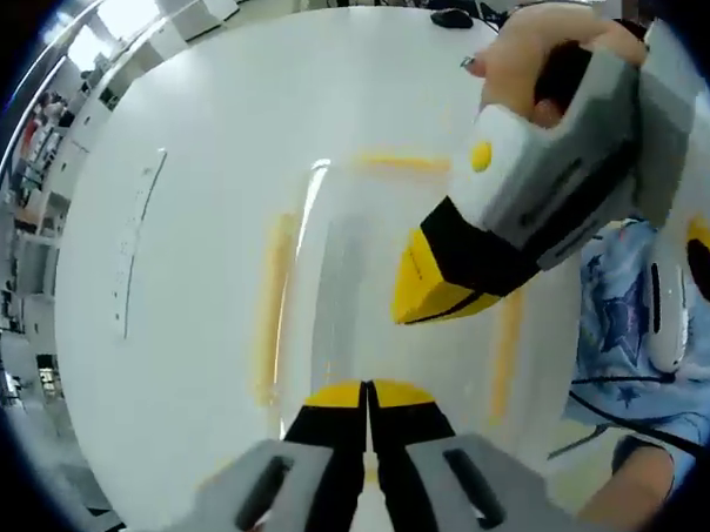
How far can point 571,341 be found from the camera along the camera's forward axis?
6.76 inches

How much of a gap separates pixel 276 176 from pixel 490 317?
24.7 centimetres

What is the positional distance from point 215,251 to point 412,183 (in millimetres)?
209

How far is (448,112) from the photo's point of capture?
0.773 ft

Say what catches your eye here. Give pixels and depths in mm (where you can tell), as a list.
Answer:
- white table (193, 220): 245 mm
- clear plastic storage box (346, 277)
- blue patterned shirt (616, 324)

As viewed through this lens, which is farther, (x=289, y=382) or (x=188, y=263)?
(x=188, y=263)

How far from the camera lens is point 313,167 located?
0.236 meters

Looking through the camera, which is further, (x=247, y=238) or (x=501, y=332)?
(x=247, y=238)

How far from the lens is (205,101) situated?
294 millimetres

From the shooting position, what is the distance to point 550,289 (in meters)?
0.185

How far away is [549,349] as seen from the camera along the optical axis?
175 millimetres

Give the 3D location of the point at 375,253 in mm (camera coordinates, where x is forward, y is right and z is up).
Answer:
(212, 17, 11)

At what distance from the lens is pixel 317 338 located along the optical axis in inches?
8.06

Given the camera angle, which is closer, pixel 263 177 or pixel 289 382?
pixel 289 382

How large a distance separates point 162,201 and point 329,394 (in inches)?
13.32

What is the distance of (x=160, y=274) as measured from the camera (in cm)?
23.9

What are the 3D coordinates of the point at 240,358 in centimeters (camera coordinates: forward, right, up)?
(21.0, -11.1, -8.9)

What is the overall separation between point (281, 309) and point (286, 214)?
0.089 m
